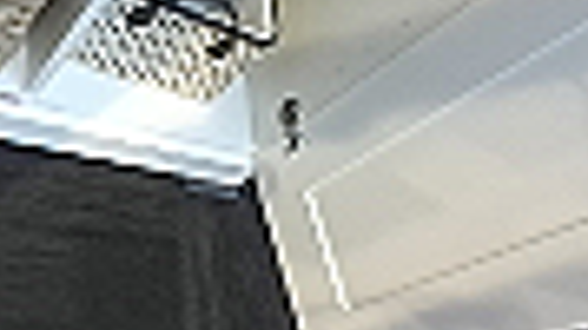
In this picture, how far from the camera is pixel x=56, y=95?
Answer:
83.2 cm
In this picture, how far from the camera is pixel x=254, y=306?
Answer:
101.1 cm
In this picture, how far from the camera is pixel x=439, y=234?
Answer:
78.9 cm
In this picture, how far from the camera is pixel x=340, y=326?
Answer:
89.5 cm
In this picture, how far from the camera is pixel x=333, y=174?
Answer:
93.1 cm
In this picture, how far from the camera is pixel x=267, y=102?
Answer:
106.0 cm
